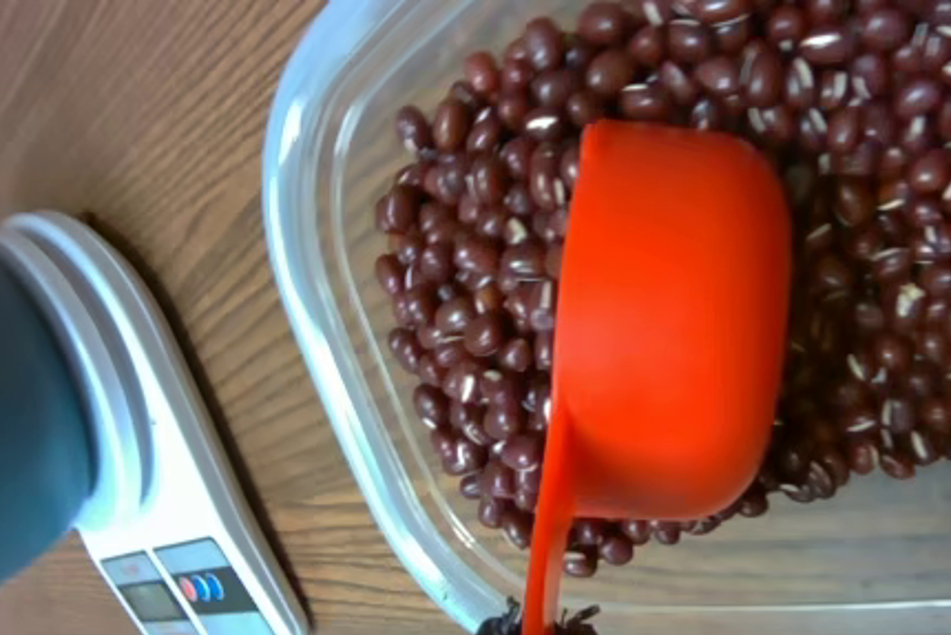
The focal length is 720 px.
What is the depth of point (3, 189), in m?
0.371
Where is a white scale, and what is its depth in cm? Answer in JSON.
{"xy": [171, 532], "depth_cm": 32.2}
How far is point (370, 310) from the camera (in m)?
0.137
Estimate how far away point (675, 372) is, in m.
0.094
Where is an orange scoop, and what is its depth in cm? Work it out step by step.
Position in the image: (677, 268)
Edge pixels: (549, 434), (758, 457)
Span in the image = √((758 - 549)² + (457 - 434)²) = 210 px
True span ≈ 2.9 cm
Depth = focal length · true span / span in the image = 720 · 2.9 / 210 = 9.9 cm
